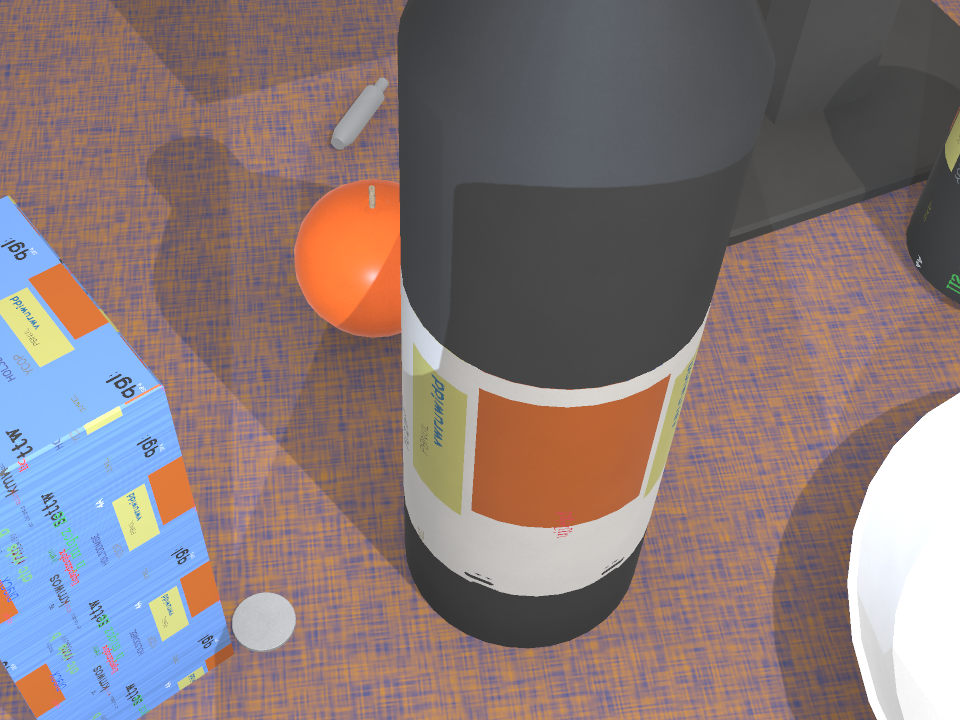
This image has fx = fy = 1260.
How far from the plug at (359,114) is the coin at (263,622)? 264 mm
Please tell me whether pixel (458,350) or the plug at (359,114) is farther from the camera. The plug at (359,114)
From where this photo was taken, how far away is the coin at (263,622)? 450 mm
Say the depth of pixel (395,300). 497 mm
